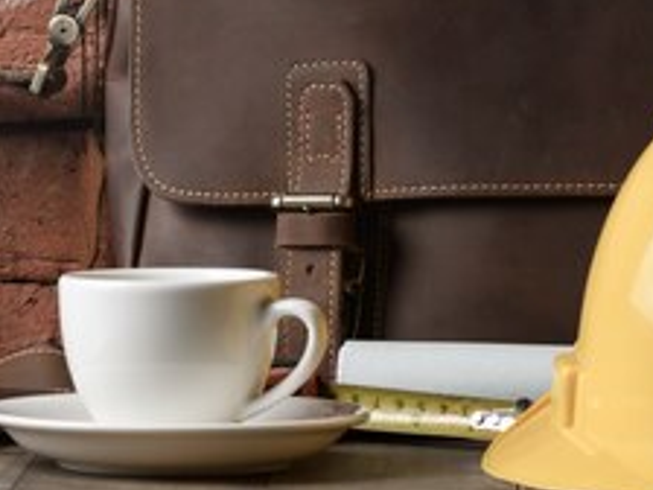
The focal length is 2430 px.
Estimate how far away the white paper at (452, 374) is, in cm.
156.4
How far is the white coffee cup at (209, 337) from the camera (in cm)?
134.2
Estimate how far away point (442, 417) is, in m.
1.484
